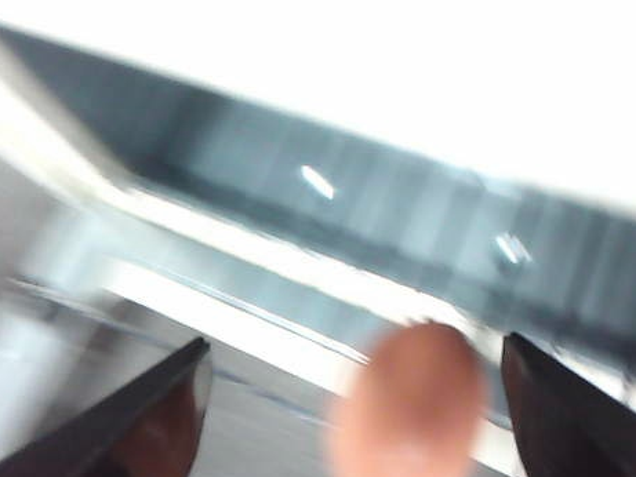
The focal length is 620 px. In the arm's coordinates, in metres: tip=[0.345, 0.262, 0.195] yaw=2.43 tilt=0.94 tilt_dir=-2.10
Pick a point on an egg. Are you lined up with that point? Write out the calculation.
Egg: at (407, 421)
Going straight down, the gripper lands at: (405, 419)
Offset right in the image ≈ 0.001 m
Offset up in the image ≈ 0.000 m
Image right, in the arm's axes = (cos(yaw), sin(yaw)) = (cos(2.43), sin(2.43)) = (-0.757, 0.653)
Image up, in the arm's axes = (-sin(yaw), cos(yaw)) = (-0.653, -0.757)
Move = offset right × image right + offset up × image up = 0.001 × (-0.757, 0.653) + 0.000 × (-0.653, -0.757) = (-0.001, 0.001) m
Target = tip + move = (0.345, 0.262) + (-0.001, 0.001) = (0.344, 0.263) m
Length of the move = √((-0.001)² + 0.001²) = 0.001 m
Lined up (within 0.02 m)? 0.001 < 0.02, so yes
